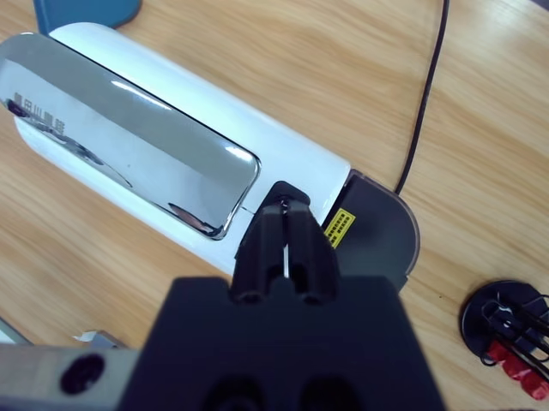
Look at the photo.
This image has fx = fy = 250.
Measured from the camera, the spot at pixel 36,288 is 42 cm away.
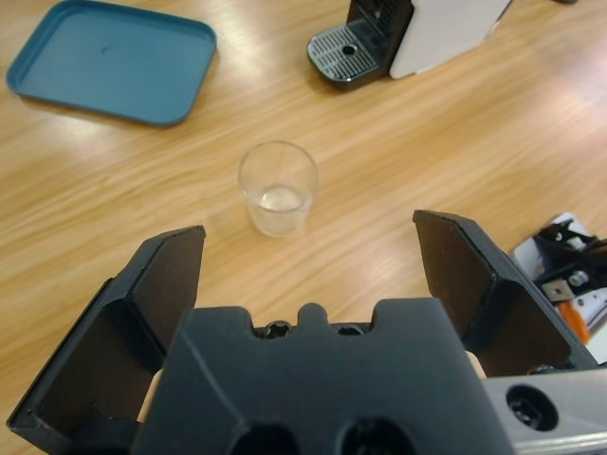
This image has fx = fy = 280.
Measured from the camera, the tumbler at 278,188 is 34 cm away.
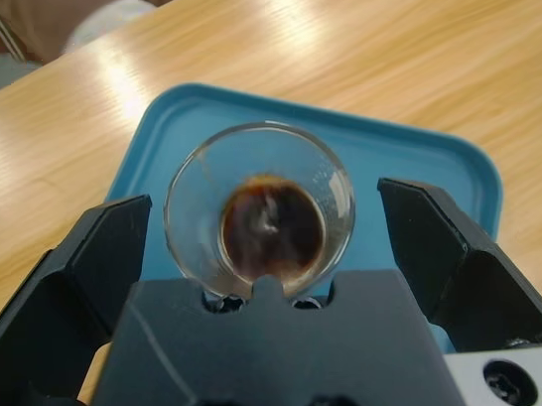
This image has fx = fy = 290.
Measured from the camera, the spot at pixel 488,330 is 7 cm away.
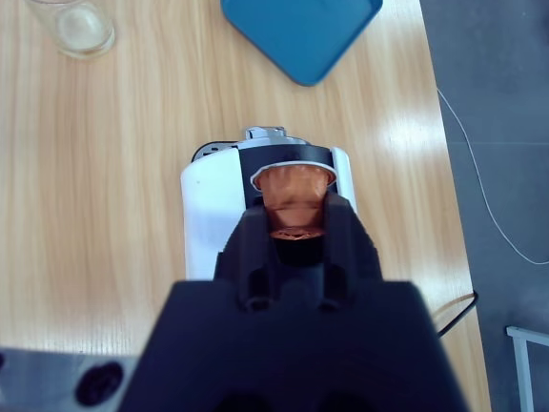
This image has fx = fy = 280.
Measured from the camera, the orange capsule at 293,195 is 11 cm away.
